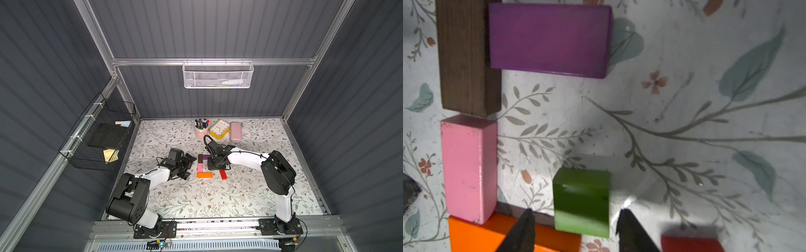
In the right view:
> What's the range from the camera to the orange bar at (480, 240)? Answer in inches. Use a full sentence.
The orange bar at (480, 240) is at a depth of 4.7 in.
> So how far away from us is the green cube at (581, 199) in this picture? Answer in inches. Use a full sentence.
The distance between the lens and the green cube at (581, 199) is 4.0 in.
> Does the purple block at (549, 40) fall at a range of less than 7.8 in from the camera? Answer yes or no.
Yes
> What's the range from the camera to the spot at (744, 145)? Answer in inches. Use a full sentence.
The z-distance from the camera to the spot at (744, 145) is 4.0 in.
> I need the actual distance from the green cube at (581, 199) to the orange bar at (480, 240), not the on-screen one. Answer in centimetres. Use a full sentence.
The direct distance between the green cube at (581, 199) and the orange bar at (480, 240) works out to 7.9 cm.
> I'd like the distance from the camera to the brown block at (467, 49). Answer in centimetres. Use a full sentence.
The distance from the camera to the brown block at (467, 49) is 8.7 cm.
